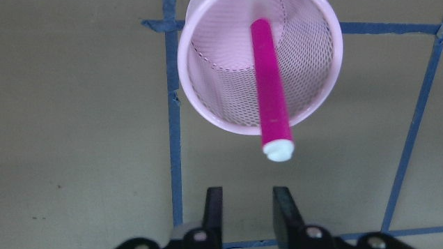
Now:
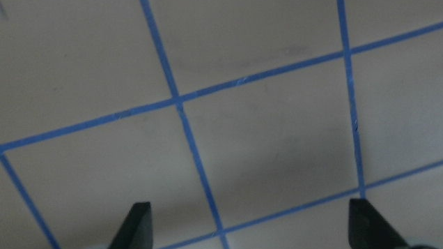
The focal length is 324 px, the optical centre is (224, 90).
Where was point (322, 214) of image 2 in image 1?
out of view
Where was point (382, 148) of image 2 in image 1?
out of view
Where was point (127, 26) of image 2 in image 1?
[146, 171]
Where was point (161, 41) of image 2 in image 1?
[181, 192]
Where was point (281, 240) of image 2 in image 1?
out of view
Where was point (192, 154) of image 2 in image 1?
out of view
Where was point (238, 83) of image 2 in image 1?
[255, 245]
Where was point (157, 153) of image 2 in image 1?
out of view
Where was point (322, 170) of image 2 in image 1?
out of view
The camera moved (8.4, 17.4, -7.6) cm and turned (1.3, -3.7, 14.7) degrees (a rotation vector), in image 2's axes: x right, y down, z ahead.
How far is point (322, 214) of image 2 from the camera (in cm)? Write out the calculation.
Match in image 1: out of view, so can't triangulate
Estimated depth ≈ 53.0 cm
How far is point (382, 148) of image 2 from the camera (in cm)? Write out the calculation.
Match in image 1: out of view, so can't triangulate
Estimated depth ≈ 50.3 cm
